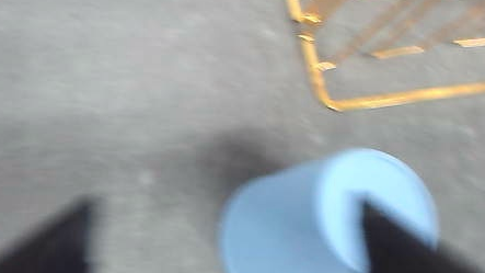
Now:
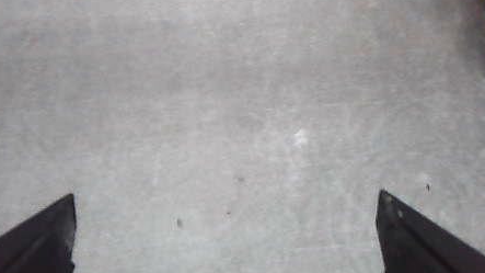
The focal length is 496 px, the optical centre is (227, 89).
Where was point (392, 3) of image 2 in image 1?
[227, 58]
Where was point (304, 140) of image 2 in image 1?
[150, 180]
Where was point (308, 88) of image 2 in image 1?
[153, 131]
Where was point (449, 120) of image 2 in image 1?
[279, 155]
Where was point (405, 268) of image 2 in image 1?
on the gripper
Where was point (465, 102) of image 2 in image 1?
[292, 140]
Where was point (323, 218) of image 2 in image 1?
[167, 253]
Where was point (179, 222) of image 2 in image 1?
hidden
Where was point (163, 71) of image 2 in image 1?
[9, 119]
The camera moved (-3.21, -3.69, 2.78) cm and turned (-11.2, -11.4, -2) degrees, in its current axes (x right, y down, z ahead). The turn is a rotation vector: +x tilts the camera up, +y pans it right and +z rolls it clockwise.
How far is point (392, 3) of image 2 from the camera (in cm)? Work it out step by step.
Match in image 1: (227, 58)
Lens distortion: small
Corrected for the turn = (227, 58) rotated by (11.2, 11.4, 2) degrees = (332, -42)
Shift in x = 332 − 392 = -60 px
Pixels from centre = 332 − 227 = 105 px
Depth = (focal length × move right − pixels from centre × move ahead) / shift = (496 × (-3.21) − 105 × 2.78) / (-60) = (-1592.16 − 291.9) / (-60) = -1884.06 / (-60) = 31.4 cm
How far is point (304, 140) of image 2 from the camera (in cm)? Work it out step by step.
Match in image 1: (150, 180)
Lens distortion: small
Corrected for the turn = (150, 180) rotated by (11.2, 11.4, 2) degrees = (249, 80)
Shift in y = 80 − 140 = -60 px
Pixels from centre = 80 − 89 = -9 px
Depth = (focal length × move down − pixels from centre × move ahead) / shift = (496 × (-3.69) − (-9) × 2.78) / (-60) = (-1830.24 − (-25.02)) / (-60) = -1805.22 / (-60) = 30.1 cm
